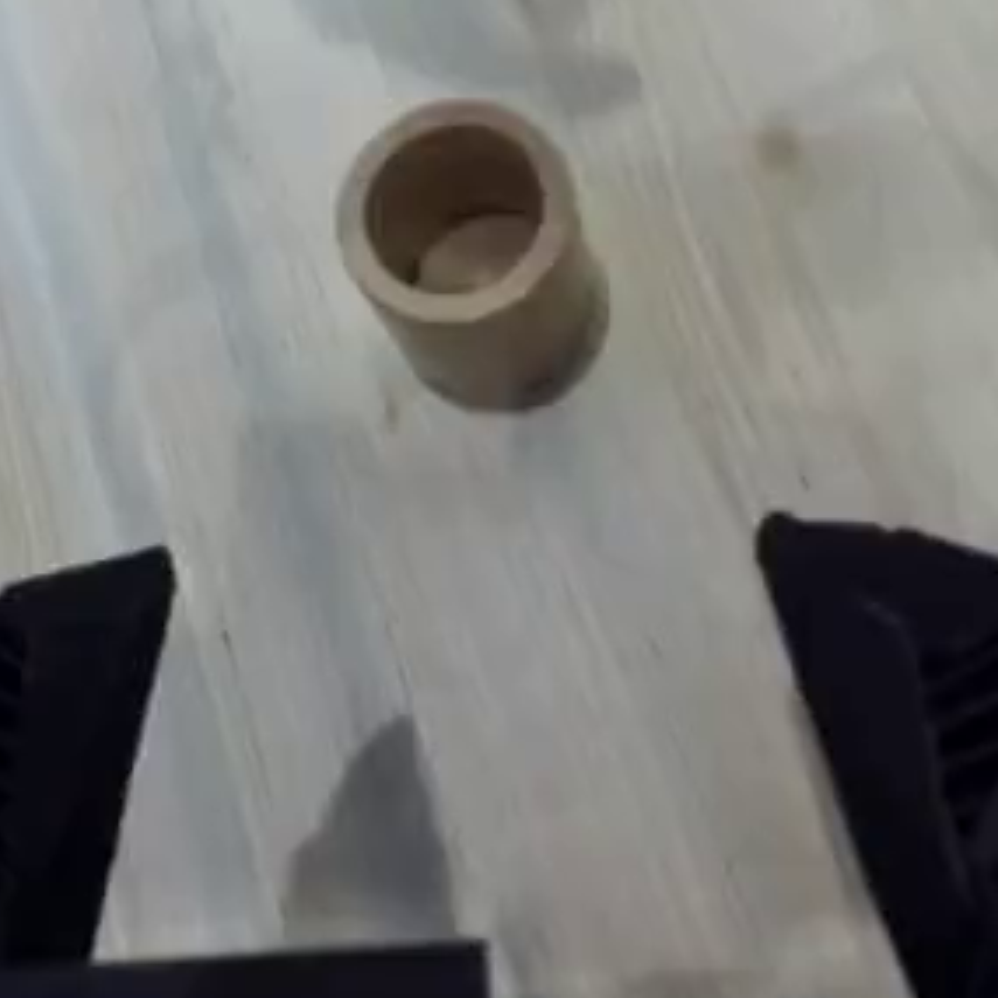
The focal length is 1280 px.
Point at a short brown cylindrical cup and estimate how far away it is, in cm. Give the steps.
Location: (491, 201)
Endpoints: (425, 111), (516, 409)
Span in the image = √((516 - 425)² + (409 - 111)²) = 312 px
Real span ≈ 8.2 cm
Distance = focal length · real span / span in the image = 1280 · 8.2 / 312 = 33.6 cm
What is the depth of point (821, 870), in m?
0.30
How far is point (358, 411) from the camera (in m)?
0.36
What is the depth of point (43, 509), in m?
0.37
